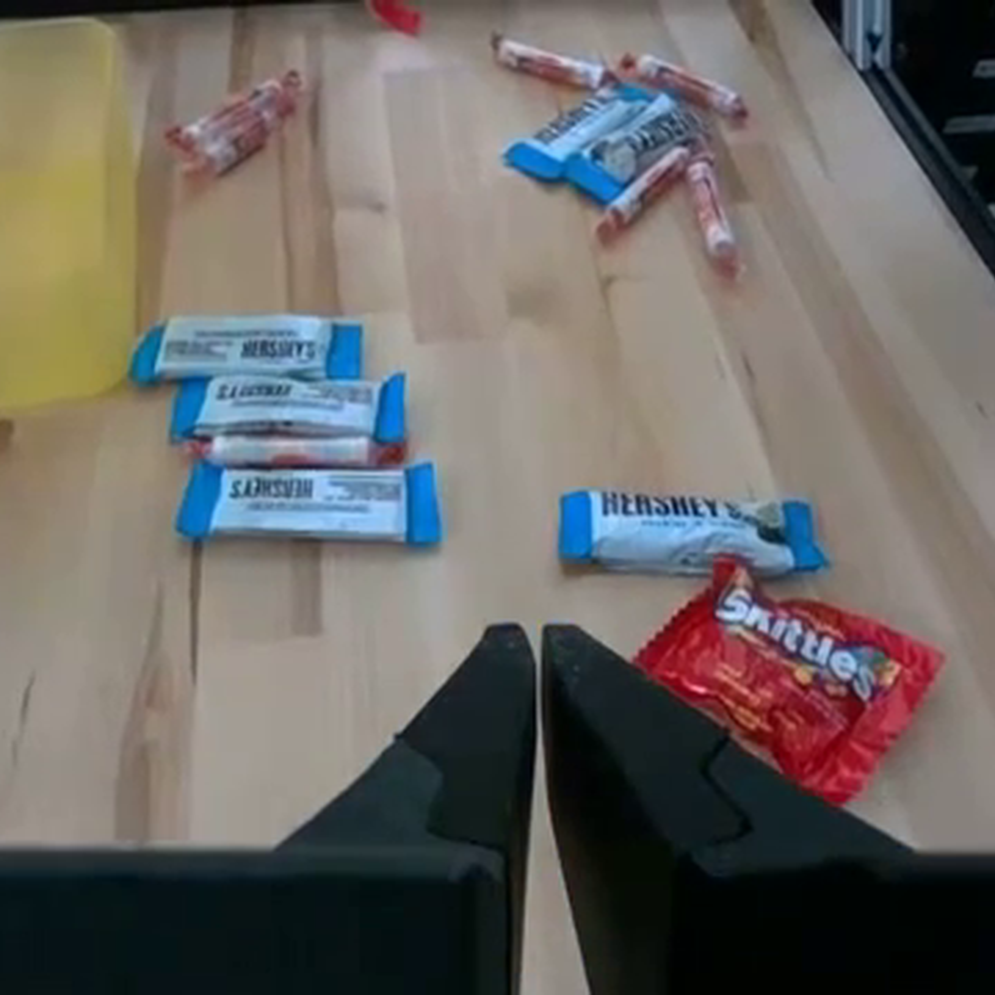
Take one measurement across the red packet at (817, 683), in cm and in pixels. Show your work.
Physical size ≈ 7.5 cm
Edges: (694, 599), (897, 738)
Apparent size = √((897 - 694)² + (738 - 599)²) = 246 px
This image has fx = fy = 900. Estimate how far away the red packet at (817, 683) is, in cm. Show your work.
Depth = focal length · physical size / apparent size = 900 · 7.5 / 246 = 27.4 cm
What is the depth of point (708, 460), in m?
0.35
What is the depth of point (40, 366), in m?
0.35
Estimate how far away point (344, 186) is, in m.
0.45
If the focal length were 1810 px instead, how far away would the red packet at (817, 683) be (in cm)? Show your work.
Depth = focal length · physical size / apparent size = 1810 · 7.5 / 246 = 55.2 cm
